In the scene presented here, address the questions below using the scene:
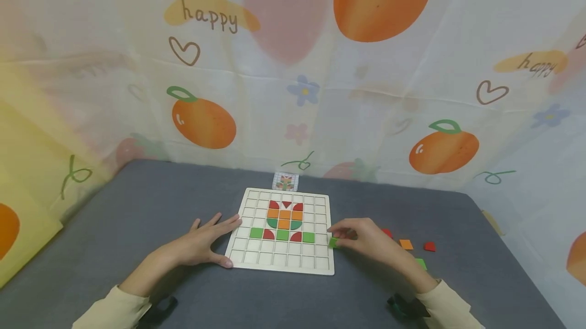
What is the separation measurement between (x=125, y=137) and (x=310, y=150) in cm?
49.7

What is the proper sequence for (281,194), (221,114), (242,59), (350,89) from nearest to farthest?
1. (242,59)
2. (350,89)
3. (221,114)
4. (281,194)

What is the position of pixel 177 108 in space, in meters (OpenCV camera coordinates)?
(-0.286, -0.146, 0.520)

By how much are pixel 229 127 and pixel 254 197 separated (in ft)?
0.680

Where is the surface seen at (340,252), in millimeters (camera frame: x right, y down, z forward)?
(90, 211, 474)

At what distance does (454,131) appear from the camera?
52.3 centimetres

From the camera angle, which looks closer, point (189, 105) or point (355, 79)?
point (355, 79)

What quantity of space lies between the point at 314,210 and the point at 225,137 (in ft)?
1.018

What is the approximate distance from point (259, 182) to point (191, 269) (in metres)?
0.275

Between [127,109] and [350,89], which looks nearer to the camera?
[350,89]

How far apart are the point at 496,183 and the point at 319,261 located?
0.629 m

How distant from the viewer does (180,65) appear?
0.435 m

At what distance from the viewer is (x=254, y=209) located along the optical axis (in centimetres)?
54.4

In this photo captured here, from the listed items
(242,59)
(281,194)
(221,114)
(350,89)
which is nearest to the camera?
(242,59)

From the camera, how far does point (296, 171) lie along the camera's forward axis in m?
0.643

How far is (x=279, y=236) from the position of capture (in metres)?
0.491

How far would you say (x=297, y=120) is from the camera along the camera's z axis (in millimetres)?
516

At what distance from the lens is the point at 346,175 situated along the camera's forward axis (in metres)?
0.658

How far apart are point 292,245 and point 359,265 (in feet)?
0.482

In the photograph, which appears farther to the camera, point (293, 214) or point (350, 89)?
point (293, 214)

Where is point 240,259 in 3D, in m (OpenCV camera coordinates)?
(-0.116, 0.213, 0.445)

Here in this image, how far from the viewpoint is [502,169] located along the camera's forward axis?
2.207ft

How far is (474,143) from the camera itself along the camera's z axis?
1.767 ft
